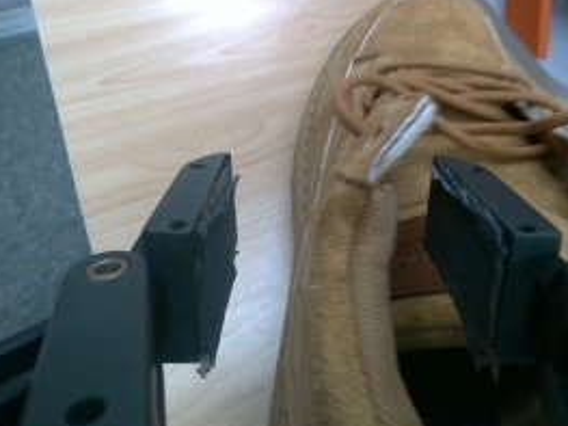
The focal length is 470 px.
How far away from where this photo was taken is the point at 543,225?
76 millimetres

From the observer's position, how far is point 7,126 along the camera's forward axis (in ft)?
3.217

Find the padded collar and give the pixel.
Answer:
(363, 264)

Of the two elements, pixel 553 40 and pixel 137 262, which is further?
pixel 553 40

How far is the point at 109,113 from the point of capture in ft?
0.896

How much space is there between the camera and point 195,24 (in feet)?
0.996

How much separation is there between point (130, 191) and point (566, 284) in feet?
0.730

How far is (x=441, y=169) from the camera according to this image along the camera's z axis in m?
0.102

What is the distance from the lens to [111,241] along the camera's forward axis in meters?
0.241

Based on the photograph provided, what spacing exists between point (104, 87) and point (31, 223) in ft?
2.378

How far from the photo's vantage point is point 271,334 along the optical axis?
226mm

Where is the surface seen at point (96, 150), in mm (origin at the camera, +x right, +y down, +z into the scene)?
(-104, -35, 263)

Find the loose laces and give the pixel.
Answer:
(450, 102)

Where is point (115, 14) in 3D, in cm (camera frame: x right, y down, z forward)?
(-11.0, -13.0, 30.6)

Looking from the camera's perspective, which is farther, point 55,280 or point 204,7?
point 55,280

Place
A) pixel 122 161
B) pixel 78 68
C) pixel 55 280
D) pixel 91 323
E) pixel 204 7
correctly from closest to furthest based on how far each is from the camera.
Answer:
pixel 91 323 < pixel 122 161 < pixel 78 68 < pixel 204 7 < pixel 55 280

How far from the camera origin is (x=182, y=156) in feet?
0.862

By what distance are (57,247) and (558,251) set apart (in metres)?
0.932

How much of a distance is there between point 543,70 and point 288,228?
0.194 metres
